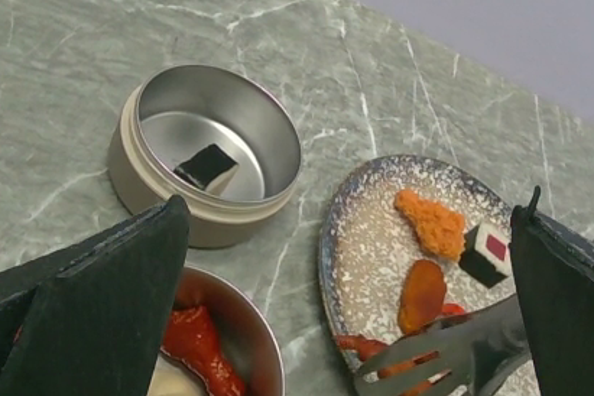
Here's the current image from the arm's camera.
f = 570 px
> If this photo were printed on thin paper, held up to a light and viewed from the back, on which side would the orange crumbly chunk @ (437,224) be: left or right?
left
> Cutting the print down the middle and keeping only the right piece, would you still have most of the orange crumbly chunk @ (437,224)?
yes
